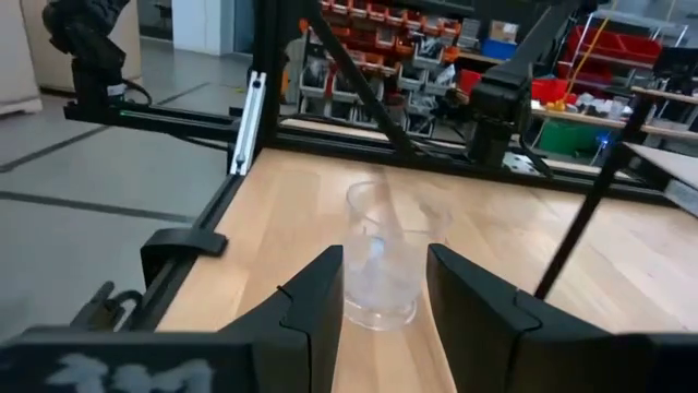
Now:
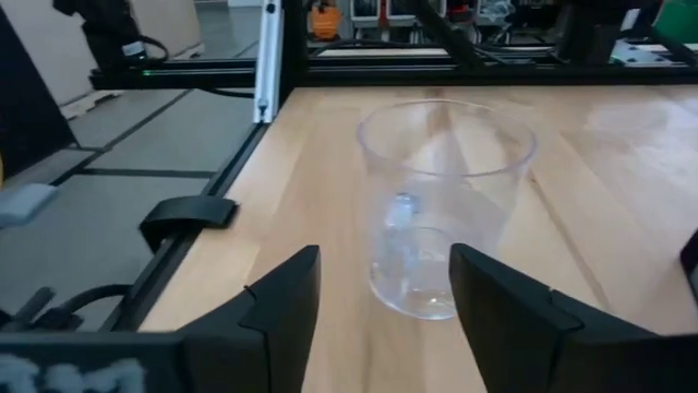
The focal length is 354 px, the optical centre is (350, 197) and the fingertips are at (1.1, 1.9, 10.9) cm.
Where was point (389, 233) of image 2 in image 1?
[359, 266]
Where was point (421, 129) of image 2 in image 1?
[370, 198]
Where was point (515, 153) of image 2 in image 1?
[435, 223]
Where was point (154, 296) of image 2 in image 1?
[165, 304]
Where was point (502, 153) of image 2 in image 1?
[426, 221]
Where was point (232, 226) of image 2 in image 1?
[224, 255]
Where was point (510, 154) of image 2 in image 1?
[432, 223]
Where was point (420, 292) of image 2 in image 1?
[374, 310]
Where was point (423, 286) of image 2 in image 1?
[378, 305]
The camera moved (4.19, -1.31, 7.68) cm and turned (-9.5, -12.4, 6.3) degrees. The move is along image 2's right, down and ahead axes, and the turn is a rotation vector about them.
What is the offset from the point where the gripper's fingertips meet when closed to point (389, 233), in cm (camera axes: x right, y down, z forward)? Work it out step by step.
Same point in image 1: (359, 266)
Lens distortion: small
Without the rotation = (359, 266) rotated by (9.5, 12.4, -6.3) degrees = (441, 202)
Parallax in x = 441 - 389 = 52 px
Pixels from centre = 441 - 350 = 91 px
Depth = (focal length · move right - pixels from centre · move ahead) / parallax = (354 · 4.19 - 91 · 7.68) / 52 = (1483.26 - 698.88) / 52 = 784.38 / 52 = 15.1 cm
Right of the camera = (x - centre x) · depth / focal length = (389 - 350) · 15.1 / 354 = 1.7 cm
Down from the camera = (y - centre y) · depth / focal length = (233 - 197) · 15.1 / 354 = 1.5 cm
From the fingertips = (right, down, depth) - fingertips = (1.7, 1.5, 15.1) - (1.1, 1.9, 10.9) = (0.6, -0.4, 4.2) cm
Between the fingers? no
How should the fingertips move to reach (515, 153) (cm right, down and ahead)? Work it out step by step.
Same point in image 1: (435, 223)
Lens distortion: small, but there's too little parallax to triangulate reliably
Depth ≈ 16.1 cm
Right of the camera = (x - centre x) · depth / focal length = (515 - 350) · 16.1 / 354 = 7.5 cm
Down from the camera = (y - centre y) · depth / focal length = (153 - 197) · 16.1 / 354 = -2.0 cm
From the fingertips = (right, down, depth) - fingertips = (7.5, -2.0, 16.1) - (1.1, 1.9, 10.9) = (6.4, -3.9, 5.2) cm
Between the fingers? no
